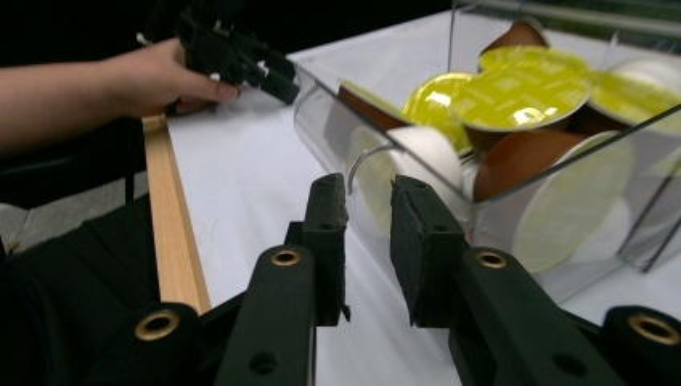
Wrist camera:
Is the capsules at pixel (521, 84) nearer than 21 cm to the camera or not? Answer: yep
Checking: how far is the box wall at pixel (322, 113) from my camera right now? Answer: approx. 14.8 cm
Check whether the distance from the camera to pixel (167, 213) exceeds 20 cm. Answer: yep
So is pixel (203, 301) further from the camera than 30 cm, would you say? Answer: nope
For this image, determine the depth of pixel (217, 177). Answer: approx. 29.3 cm
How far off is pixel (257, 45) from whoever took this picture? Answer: approx. 38.2 cm
